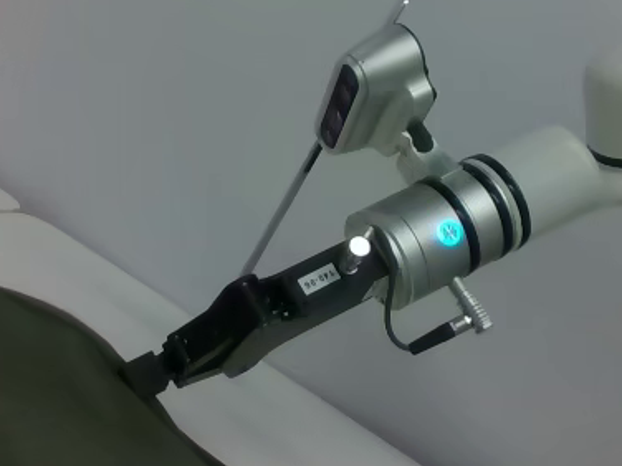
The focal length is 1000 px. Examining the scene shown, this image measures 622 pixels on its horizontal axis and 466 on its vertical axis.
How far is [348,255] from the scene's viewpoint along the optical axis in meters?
0.546

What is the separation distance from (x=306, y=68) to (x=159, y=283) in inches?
9.04

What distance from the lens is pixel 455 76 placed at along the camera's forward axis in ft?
2.729

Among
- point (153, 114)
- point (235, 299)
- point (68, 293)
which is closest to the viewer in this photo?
point (235, 299)

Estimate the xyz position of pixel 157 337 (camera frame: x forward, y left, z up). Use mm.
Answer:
(772, 117, -81)

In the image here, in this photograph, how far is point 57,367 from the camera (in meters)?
0.470

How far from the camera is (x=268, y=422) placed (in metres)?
0.730

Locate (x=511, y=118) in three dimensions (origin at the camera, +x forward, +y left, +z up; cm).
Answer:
(82.5, -16.3, 9.4)

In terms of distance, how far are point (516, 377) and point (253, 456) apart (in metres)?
0.267

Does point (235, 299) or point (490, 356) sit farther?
point (490, 356)

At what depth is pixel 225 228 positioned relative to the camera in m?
0.878

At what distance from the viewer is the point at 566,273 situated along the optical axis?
32.03 inches

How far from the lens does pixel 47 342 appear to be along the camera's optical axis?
0.475 meters

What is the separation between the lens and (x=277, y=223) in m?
0.867

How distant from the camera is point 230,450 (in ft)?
2.101

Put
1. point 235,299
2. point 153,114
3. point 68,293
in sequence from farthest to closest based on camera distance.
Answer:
point 153,114 → point 68,293 → point 235,299

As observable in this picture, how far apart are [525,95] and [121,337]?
374mm

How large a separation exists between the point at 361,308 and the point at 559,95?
0.777 feet

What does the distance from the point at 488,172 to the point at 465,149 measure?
0.266 meters

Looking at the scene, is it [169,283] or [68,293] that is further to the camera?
[169,283]

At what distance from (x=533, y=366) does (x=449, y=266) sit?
0.971 ft

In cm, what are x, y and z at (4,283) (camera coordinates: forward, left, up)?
(69.8, 21.4, -3.5)
